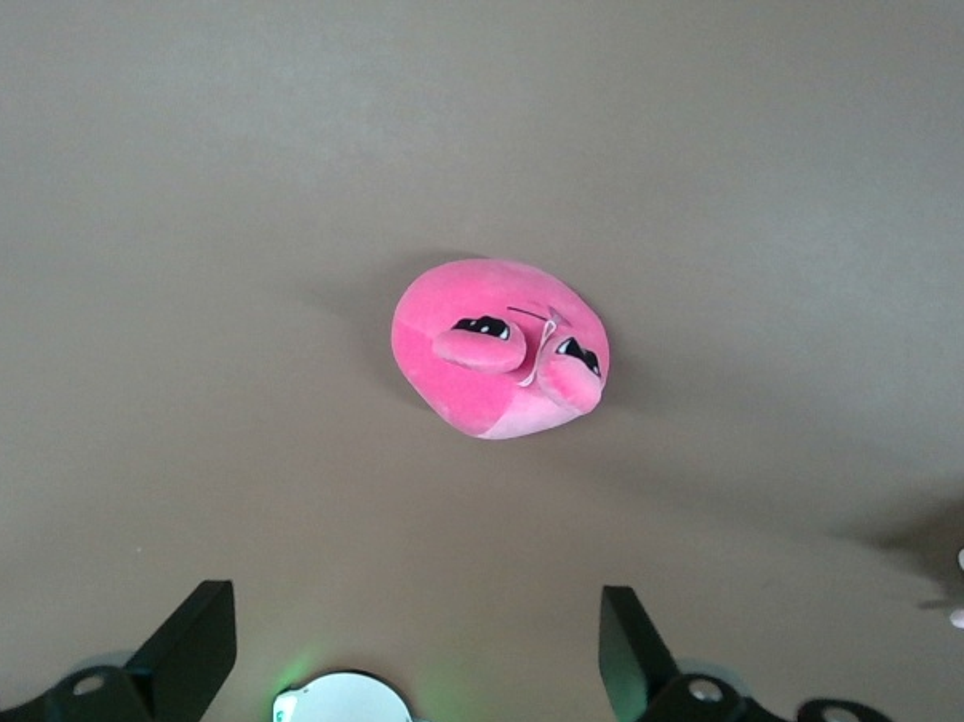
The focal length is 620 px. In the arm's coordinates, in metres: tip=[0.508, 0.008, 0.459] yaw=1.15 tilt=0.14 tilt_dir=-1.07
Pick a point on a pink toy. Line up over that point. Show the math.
Pink toy: at (501, 347)
Spot straight below the gripper: (477, 390)
Error right in the picture ≈ 0.020 m
Error up in the picture ≈ 0.039 m
Picture right, in the arm's axes = (cos(yaw), sin(yaw)) = (cos(1.15), sin(1.15)) = (0.408, 0.913)
Picture up, in the arm's axes = (-sin(yaw), cos(yaw)) = (-0.913, 0.408)
Move = error right × picture right + error up × picture up = 0.020 × (0.408, 0.913) + 0.039 × (-0.913, 0.408) = (-0.027, 0.034) m
Goal = tip + move = (0.508, 0.008) + (-0.027, 0.034) = (0.481, 0.042) m
Distance to move = √((-0.027)² + 0.034²) = 0.043 m
Lined up before the move (within 0.02 m)? 0.043 ≥ 0.02, so no
